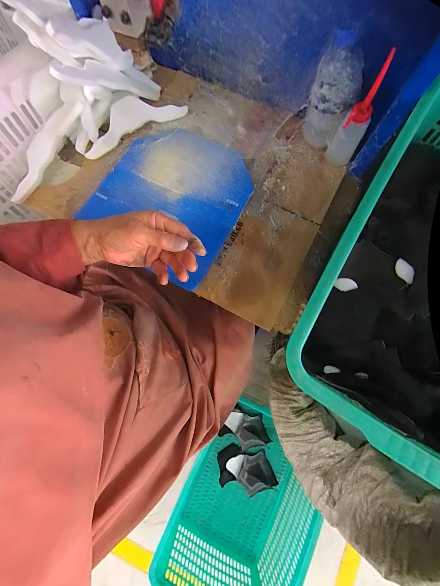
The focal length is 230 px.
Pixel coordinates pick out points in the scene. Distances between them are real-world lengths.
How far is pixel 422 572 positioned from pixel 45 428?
1.809 feet

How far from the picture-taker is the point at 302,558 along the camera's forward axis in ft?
2.265

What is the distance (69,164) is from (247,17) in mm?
470

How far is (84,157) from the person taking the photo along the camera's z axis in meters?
0.522

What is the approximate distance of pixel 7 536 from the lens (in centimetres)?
13.1

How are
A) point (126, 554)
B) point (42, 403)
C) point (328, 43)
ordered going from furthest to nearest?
1. point (126, 554)
2. point (328, 43)
3. point (42, 403)

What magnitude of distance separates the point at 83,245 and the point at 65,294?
7.1cm

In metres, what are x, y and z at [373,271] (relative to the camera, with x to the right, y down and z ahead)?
(0.273, -0.038, 0.410)

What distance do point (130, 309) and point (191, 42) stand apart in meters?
0.612

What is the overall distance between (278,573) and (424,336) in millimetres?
877

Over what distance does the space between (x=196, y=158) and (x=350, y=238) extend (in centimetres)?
37.1

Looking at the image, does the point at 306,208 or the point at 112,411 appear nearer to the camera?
the point at 112,411

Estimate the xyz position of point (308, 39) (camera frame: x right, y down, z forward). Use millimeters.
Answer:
(167, -478, 436)

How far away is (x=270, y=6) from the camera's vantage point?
42.9 centimetres

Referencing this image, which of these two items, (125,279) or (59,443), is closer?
(59,443)

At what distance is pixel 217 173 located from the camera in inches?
19.48

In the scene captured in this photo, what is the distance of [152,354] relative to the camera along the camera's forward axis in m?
0.372

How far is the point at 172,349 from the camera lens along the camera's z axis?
0.435 meters

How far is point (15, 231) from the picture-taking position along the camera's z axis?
28.4 cm

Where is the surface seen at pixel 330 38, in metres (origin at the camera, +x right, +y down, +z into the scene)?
(0.196, -0.451, 0.409)

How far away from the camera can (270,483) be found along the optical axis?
0.842 m

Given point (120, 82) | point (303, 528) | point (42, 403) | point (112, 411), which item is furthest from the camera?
point (303, 528)

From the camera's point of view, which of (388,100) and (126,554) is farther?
(126,554)
